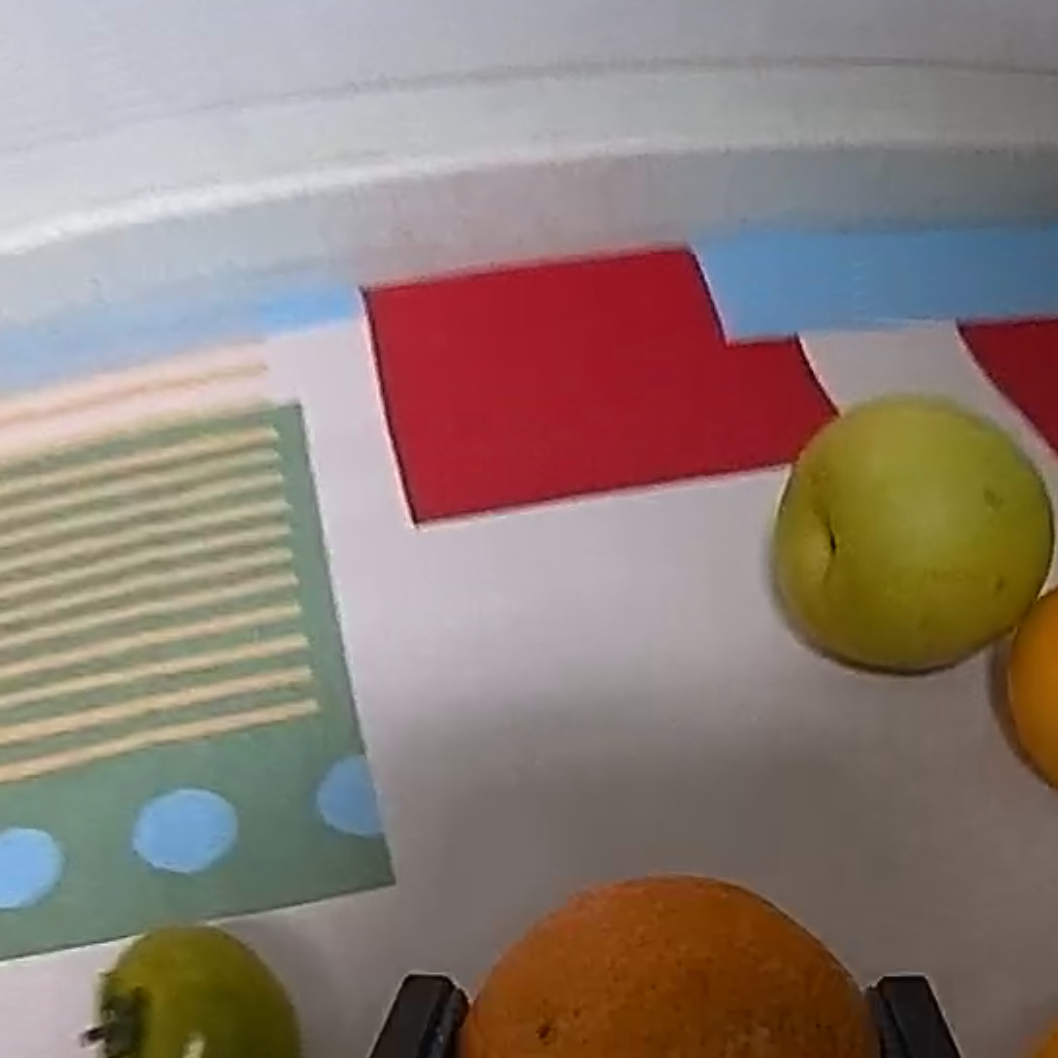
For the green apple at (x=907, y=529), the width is 2 in.
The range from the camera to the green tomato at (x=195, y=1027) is 5 in.
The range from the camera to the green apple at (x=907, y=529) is 8 in.
